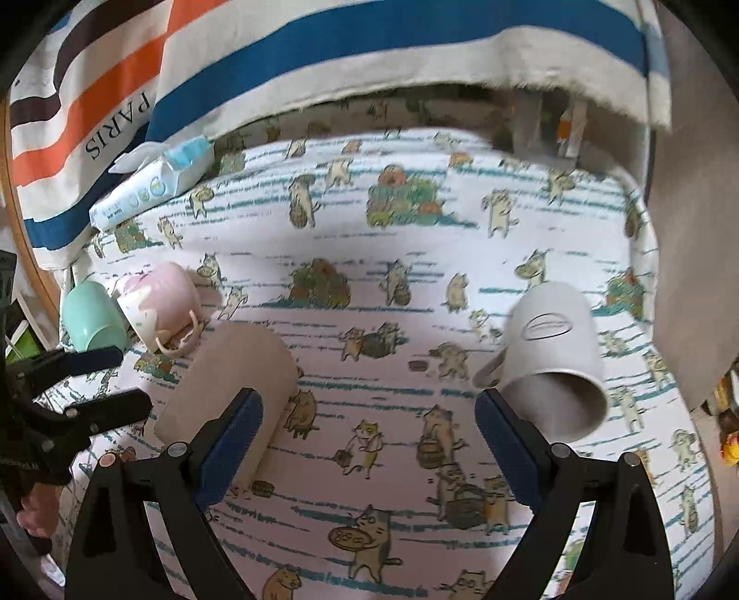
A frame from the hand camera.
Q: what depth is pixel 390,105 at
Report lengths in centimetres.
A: I'd estimate 31.9 centimetres.
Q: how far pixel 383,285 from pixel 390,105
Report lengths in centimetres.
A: Just about 26.1 centimetres.
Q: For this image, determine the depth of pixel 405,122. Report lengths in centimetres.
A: About 32.7 centimetres.
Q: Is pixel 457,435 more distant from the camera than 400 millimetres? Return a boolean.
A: false
